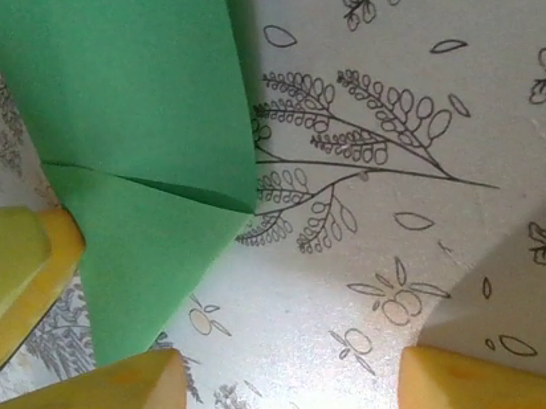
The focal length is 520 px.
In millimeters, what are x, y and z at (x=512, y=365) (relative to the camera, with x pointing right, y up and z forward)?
(36, -25, 78)

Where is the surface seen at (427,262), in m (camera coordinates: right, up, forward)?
(0.024, -0.009, 0.082)

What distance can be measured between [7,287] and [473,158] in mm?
106

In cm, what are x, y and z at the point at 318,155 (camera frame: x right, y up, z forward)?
(0.8, 0.8, 8.9)

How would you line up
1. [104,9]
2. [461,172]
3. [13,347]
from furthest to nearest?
[13,347] > [104,9] > [461,172]

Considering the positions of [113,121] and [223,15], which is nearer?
[223,15]

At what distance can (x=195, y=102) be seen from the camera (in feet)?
0.337

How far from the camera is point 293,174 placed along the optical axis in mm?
94

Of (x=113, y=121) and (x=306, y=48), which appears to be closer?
(x=306, y=48)

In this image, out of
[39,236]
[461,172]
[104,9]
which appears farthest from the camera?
[39,236]

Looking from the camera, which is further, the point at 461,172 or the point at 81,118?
the point at 81,118

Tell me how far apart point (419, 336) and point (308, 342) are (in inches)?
1.12

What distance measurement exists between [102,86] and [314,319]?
0.236 ft

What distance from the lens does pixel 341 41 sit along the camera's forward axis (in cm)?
7.7

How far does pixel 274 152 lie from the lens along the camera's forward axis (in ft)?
0.314

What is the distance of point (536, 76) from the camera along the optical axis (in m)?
0.060

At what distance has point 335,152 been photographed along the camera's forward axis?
8.6 centimetres

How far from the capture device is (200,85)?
100 mm

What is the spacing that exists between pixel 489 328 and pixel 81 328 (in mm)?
166

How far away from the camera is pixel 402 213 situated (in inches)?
3.20

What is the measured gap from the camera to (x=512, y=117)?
64 millimetres

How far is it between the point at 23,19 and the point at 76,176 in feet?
0.146
